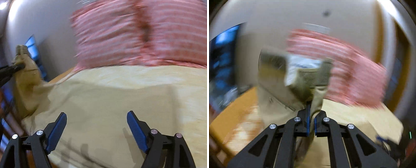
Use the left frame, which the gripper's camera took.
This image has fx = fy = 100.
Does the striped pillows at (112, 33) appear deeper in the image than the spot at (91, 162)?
Yes.
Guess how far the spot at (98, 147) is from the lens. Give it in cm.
13.8 centimeters.
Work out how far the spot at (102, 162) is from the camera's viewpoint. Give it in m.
0.111 meters.
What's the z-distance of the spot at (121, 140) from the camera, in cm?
14.1 centimeters.
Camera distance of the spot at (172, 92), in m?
0.198 meters.
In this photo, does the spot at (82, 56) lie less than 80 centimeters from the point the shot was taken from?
Yes.
